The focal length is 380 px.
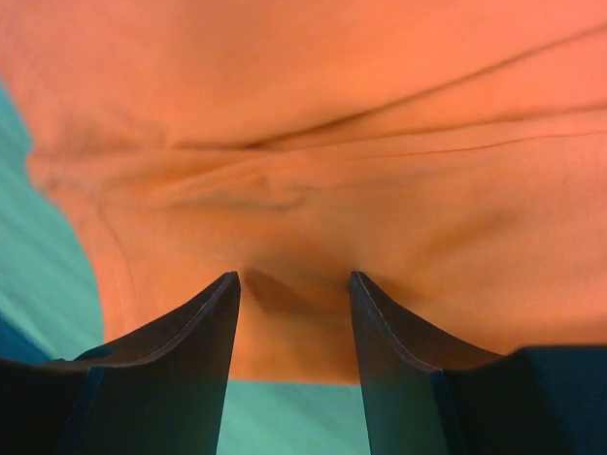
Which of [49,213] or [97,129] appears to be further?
[49,213]

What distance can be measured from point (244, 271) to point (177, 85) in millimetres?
77

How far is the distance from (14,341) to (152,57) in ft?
0.606

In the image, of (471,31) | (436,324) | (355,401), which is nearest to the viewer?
(471,31)

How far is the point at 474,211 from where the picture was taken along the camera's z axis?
129 millimetres

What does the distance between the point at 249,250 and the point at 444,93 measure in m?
0.092

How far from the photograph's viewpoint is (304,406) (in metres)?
0.179

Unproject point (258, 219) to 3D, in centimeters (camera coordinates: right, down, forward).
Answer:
(-1.8, -0.3, 15.2)

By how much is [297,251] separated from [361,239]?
0.026 metres

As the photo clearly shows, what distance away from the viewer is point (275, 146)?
143 mm

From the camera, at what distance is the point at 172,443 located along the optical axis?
0.078 m

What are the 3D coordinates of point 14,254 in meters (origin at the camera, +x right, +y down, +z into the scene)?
(-0.148, 0.014, 0.194)

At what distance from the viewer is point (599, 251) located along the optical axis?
0.408ft

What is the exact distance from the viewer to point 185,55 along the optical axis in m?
0.139

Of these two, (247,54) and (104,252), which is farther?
(104,252)

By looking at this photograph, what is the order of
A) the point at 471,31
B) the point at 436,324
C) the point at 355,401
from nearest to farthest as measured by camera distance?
the point at 471,31
the point at 436,324
the point at 355,401

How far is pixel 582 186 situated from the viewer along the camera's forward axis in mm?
119

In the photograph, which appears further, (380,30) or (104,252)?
(104,252)

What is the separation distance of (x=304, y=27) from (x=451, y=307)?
0.111 meters

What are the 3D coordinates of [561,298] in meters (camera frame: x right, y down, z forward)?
(0.091, 0.025, 0.131)

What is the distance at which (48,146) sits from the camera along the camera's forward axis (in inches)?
6.56

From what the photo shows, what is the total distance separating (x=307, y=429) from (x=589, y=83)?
0.179 meters

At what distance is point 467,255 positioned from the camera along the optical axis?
0.440ft
